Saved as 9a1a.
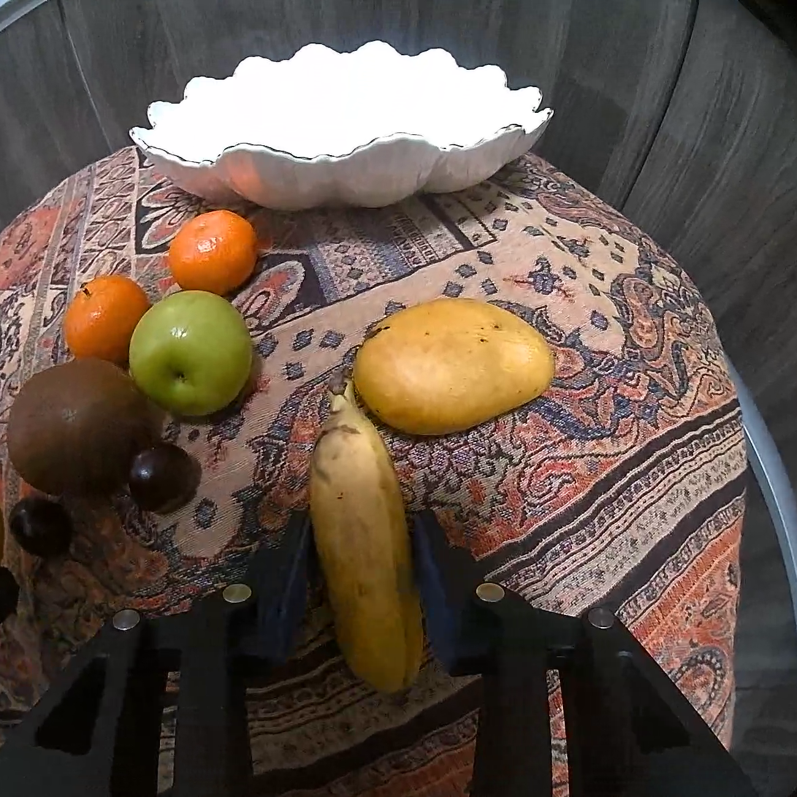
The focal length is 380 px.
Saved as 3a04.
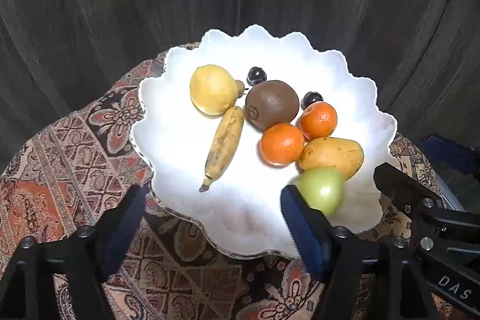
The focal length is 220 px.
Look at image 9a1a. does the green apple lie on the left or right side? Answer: left
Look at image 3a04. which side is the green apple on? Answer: right
